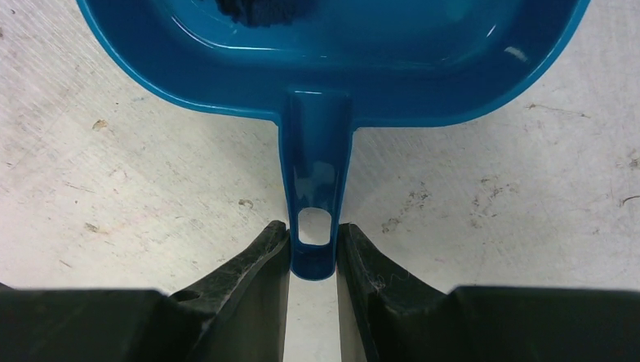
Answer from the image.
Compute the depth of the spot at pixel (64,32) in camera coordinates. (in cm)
11.0 cm.
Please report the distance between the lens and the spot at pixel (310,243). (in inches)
5.5 in.
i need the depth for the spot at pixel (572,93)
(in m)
0.113 m.
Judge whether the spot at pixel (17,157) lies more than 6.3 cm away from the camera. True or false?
True.
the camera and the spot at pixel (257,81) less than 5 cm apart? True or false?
False.
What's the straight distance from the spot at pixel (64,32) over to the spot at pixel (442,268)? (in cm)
17.9 cm.
